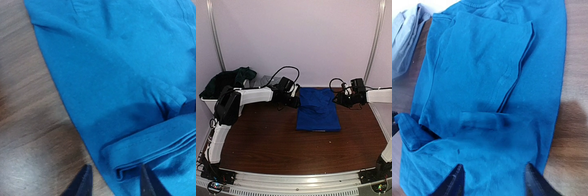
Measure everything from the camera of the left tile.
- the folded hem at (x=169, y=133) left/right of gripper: Right.
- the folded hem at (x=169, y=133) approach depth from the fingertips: 2.8 cm.
